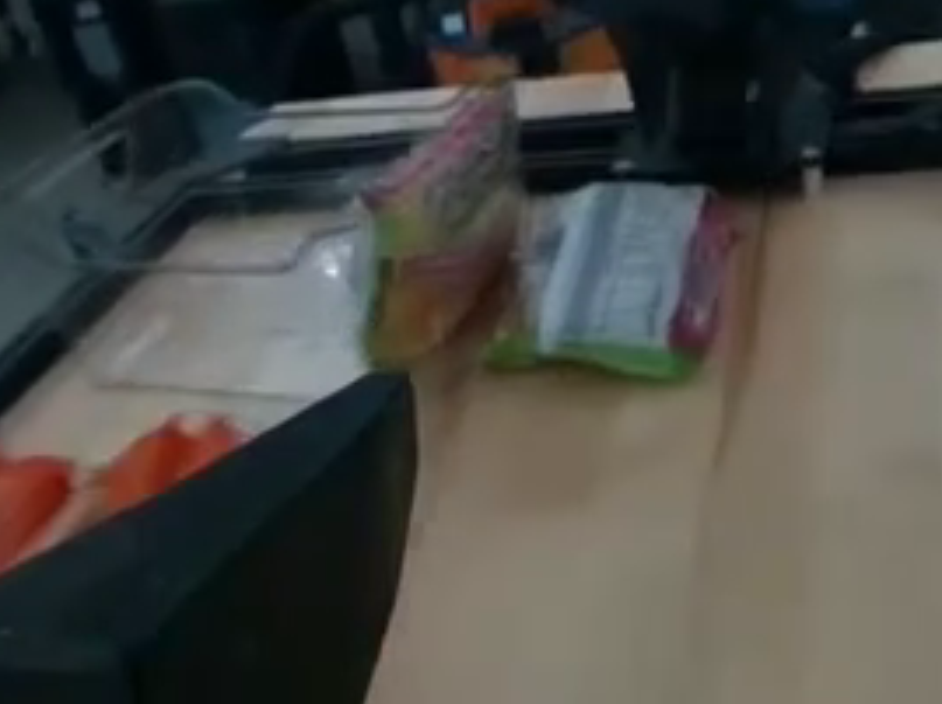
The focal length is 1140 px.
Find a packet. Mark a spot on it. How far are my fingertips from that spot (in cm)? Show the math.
Where the fingertips would meet: pixel (746, 436), depth ≈ 11.0 cm
Packet: pixel (621, 243), depth ≈ 57.2 cm
Forward = object depth - fingertip depth = 57.2 - 11.0 = 46.2 cm
Right of the fingertips ≈ -2.0 cm
Down from the fingertips ≈ -1.6 cm
Total distance = √(forward² + right² + down²) = √(46.2² + (-2.0)² + (-1.6)²) = 46.3 cm
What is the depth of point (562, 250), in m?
0.574
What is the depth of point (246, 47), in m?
2.943
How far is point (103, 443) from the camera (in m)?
0.561
